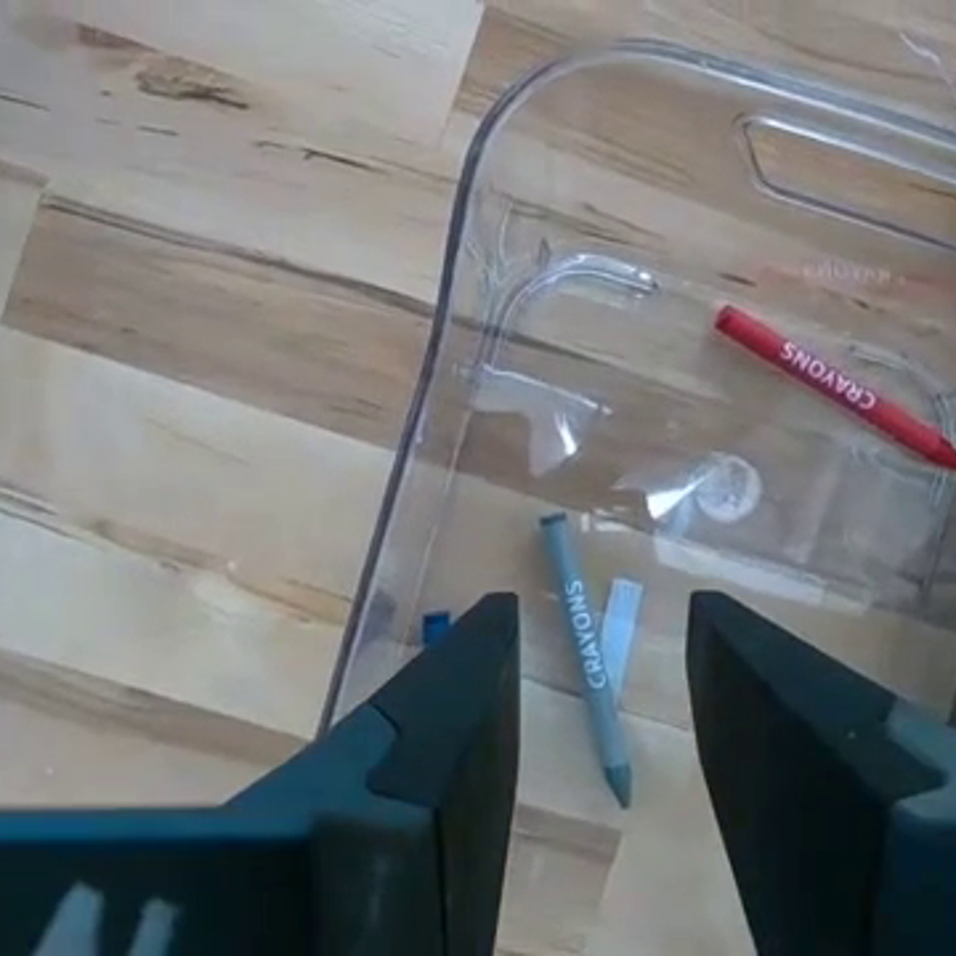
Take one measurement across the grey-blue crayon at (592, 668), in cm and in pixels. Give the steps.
Actual span ≈ 9.0 cm
Edges: (553, 517), (628, 805)
Span in pixels = √((628 − 553)² + (805 − 517)²) = 298 px
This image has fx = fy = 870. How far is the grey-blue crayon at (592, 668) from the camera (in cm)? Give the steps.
Depth = focal length × actual span / span in pixels = 870 × 9.0 / 298 = 26.3 cm
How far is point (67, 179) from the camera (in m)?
0.244
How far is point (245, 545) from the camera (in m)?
0.251
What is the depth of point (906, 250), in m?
0.266
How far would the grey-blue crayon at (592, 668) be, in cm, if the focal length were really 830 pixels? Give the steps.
Depth = focal length × actual span / span in pixels = 830 × 9.0 / 298 = 25.1 cm
